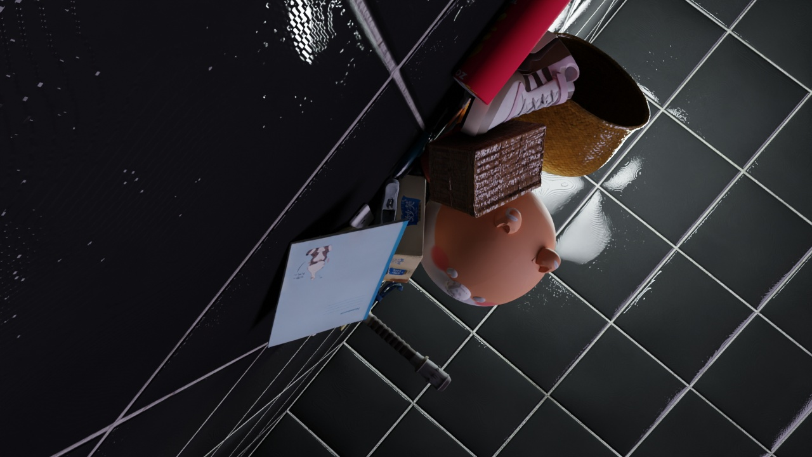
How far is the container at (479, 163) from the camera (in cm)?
99.3
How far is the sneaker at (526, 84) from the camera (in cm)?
97.8
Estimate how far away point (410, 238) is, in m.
1.08
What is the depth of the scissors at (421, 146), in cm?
98.1
